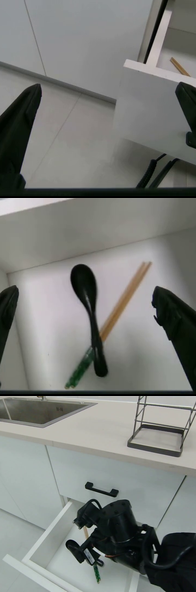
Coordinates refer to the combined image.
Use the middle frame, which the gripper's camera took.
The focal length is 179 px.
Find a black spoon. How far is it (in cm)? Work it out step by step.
Pixel: (85, 285)
Edges: (79, 264), (106, 374)
Size in the image = sqrt((106 - 79)^2 + (374 - 264)^2) = 113 px
Actual size: about 17.4 cm
Distance = focal length * actual size / size in the image = 179 * 17.4 / 113 = 27.6 cm
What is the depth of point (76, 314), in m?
0.29
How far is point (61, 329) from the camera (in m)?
0.29
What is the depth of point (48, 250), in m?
0.27
